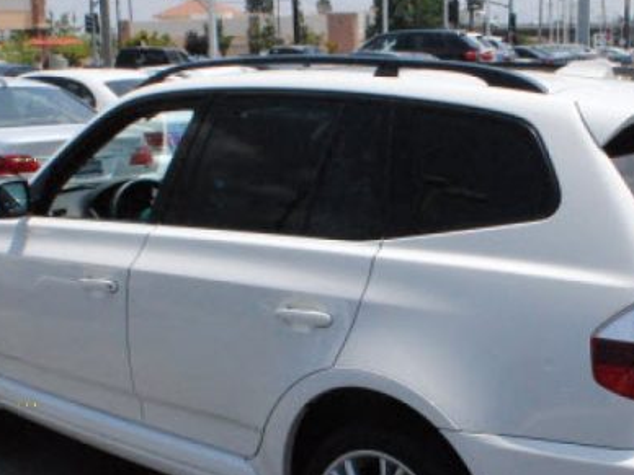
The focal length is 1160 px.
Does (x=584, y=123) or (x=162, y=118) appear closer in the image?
(x=584, y=123)

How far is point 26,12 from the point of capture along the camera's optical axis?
7411 centimetres

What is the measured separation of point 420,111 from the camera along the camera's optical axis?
12.1ft

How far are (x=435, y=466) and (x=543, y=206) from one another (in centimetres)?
82

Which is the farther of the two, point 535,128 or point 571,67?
point 571,67

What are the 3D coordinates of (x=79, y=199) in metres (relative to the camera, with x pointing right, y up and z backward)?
(-1.02, 0.16, -5.02)

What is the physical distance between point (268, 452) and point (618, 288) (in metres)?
1.38

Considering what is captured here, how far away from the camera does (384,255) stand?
3562 millimetres

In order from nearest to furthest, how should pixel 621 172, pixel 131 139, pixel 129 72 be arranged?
pixel 621 172
pixel 131 139
pixel 129 72

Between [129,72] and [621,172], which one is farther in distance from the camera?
[129,72]

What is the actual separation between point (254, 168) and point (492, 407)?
1352 millimetres

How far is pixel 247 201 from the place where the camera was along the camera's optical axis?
4074 millimetres

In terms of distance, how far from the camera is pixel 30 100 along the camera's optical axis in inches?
427

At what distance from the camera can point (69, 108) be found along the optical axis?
10.9 metres

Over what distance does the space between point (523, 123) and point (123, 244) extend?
1694 mm

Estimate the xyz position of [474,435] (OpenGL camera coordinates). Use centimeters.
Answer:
(44, -56, -323)

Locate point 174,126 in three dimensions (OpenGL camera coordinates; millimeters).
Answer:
(-550, 425, -4526)

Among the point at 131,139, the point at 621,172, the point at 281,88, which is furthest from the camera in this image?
the point at 131,139

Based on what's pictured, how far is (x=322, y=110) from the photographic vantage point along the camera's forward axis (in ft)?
13.0

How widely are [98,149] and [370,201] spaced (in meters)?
1.57

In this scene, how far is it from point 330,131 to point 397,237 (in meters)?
0.52

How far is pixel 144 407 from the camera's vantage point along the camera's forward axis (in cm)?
432

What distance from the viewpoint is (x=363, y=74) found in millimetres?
4023
